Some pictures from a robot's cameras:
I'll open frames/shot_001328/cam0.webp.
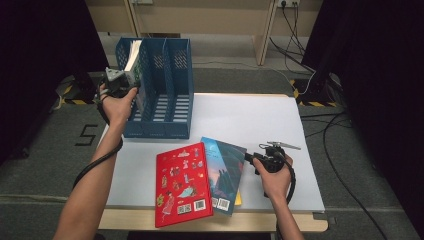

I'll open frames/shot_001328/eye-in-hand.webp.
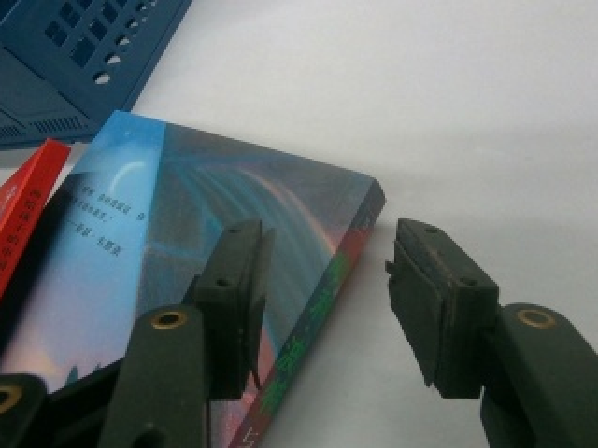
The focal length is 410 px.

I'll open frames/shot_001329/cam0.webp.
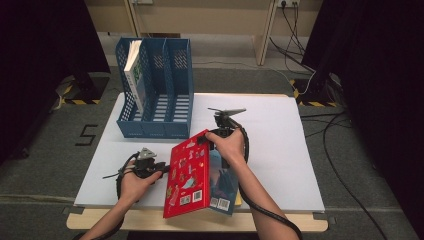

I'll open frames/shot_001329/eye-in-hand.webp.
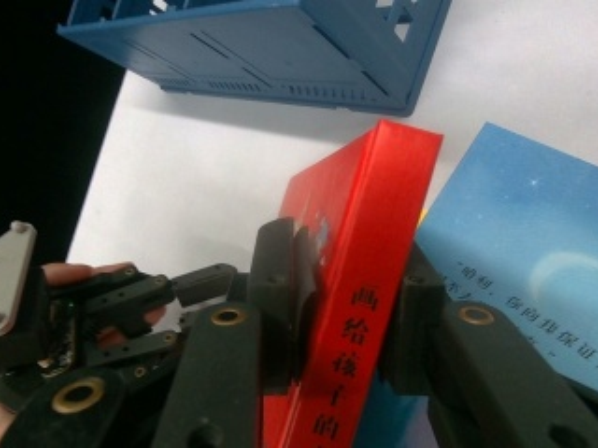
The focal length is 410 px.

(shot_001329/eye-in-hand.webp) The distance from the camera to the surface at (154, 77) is 33 cm.
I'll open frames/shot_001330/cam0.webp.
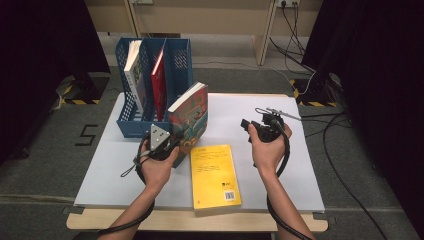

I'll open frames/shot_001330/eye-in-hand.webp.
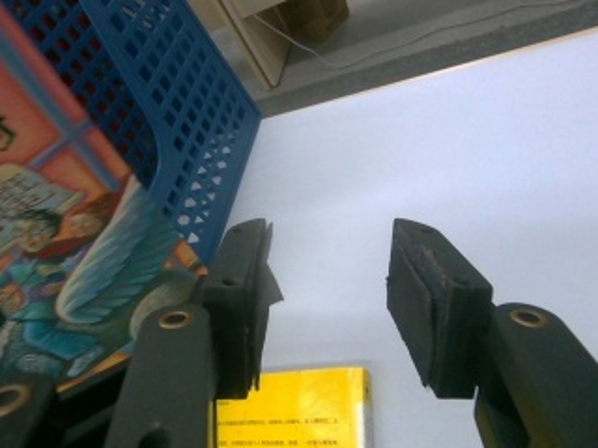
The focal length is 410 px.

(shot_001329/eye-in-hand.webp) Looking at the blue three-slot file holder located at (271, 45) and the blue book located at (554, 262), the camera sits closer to the blue book.
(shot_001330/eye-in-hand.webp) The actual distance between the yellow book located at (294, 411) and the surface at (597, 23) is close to 153 cm.
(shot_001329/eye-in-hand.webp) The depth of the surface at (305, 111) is 25 cm.
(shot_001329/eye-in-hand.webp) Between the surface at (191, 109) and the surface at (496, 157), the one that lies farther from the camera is the surface at (191, 109).
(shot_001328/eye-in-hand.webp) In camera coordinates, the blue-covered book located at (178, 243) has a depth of 16 cm.
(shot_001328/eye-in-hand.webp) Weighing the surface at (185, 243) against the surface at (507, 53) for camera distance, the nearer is the surface at (185, 243).
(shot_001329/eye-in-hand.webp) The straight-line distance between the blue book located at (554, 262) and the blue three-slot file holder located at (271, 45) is 14 cm.
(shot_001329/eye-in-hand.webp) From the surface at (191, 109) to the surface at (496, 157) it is 26 cm.
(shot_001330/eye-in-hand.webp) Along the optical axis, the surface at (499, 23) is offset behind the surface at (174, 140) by 109 cm.
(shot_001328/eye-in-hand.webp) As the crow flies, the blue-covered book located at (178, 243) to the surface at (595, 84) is 18 cm.
